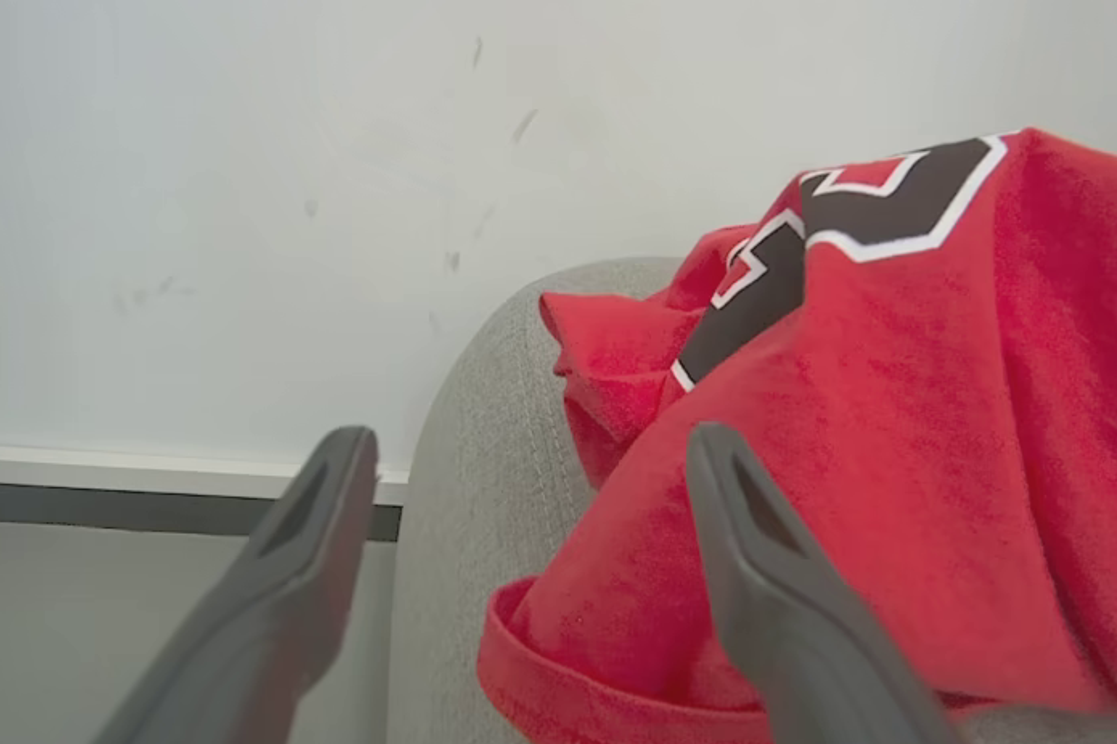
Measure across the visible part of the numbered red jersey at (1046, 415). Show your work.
Actual size ~ 10.1 cm
Edge pixels: (1027, 702), (1066, 142)
Size in pixels = sqrt((1066 - 1027)**2 + (702 - 142)**2) = 561 px
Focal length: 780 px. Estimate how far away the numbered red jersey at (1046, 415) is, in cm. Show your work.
Depth = focal length * actual size / size in pixels = 780 * 10.1 / 561 = 14.0 cm
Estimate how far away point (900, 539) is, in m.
0.124
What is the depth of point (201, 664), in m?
0.070
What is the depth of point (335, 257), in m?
0.476
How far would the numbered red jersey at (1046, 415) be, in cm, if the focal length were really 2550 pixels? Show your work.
Depth = focal length * actual size / size in pixels = 2550 * 10.1 / 561 = 45.9 cm
